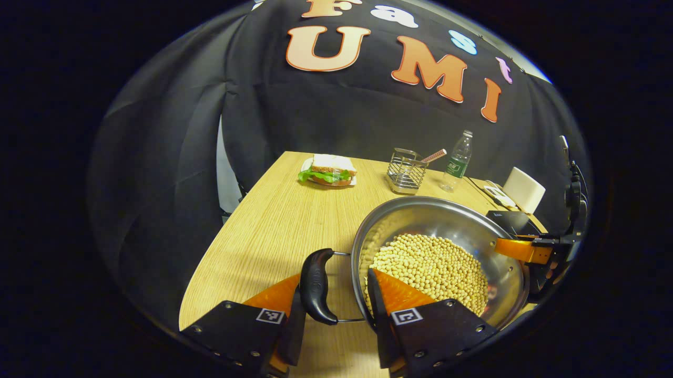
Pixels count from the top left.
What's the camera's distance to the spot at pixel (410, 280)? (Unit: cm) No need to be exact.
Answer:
About 16 centimetres
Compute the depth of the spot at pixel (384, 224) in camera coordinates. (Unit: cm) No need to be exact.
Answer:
About 20 centimetres
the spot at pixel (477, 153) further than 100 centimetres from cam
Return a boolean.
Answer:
False
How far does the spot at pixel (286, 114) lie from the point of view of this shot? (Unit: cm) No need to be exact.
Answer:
About 58 centimetres
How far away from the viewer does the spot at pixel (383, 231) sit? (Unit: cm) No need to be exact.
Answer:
About 20 centimetres
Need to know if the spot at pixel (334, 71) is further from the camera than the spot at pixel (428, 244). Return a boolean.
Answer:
True
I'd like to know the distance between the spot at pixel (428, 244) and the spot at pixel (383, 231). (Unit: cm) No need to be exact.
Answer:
About 9 centimetres
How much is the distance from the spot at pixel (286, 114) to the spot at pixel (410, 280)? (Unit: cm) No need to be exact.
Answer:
About 69 centimetres
